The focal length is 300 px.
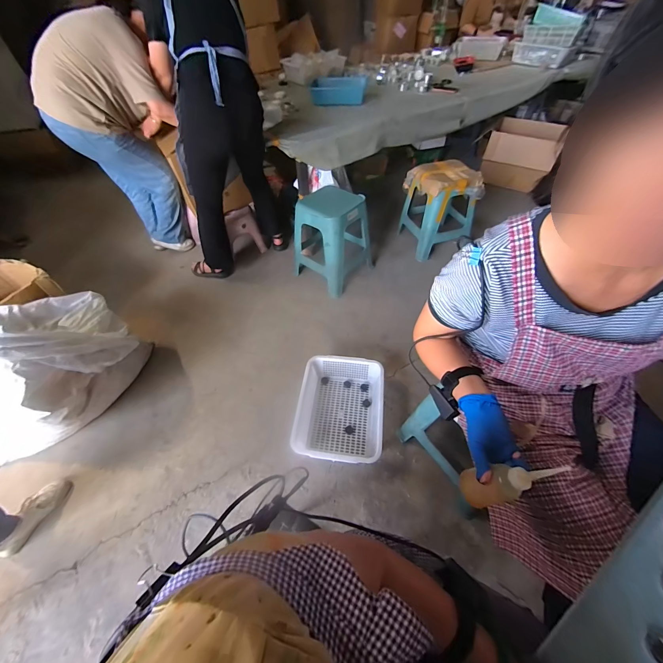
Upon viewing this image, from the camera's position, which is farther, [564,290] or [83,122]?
[83,122]

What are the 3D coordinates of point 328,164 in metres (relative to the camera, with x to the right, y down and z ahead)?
(-0.016, -0.925, 1.638)

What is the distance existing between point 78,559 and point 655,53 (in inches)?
66.47

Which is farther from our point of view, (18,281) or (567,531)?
(18,281)

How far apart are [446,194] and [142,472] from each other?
1961 mm

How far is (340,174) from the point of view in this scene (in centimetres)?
166.8

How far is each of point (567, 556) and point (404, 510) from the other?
1.961 ft

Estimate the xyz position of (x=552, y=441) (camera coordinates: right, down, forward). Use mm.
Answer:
(436, 217, 585)

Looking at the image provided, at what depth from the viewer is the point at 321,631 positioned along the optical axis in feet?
0.65

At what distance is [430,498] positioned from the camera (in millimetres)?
1084

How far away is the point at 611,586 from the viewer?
419 mm

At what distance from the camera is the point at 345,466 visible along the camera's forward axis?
1141 mm

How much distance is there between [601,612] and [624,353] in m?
0.36

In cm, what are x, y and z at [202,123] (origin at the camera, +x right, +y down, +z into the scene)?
(-54.3, -87.7, 124.8)

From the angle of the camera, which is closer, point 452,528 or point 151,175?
point 452,528

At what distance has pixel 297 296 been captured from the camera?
65.32 inches

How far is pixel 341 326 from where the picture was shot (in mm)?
1570

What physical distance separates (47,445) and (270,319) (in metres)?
1.08

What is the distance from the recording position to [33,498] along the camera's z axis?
1083 millimetres

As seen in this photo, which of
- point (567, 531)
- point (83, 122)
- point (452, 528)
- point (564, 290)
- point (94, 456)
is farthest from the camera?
point (83, 122)

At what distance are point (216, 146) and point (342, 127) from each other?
650 mm

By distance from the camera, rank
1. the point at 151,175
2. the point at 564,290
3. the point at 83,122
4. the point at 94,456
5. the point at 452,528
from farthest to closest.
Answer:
1. the point at 151,175
2. the point at 83,122
3. the point at 94,456
4. the point at 452,528
5. the point at 564,290

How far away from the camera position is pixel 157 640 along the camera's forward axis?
15.9cm
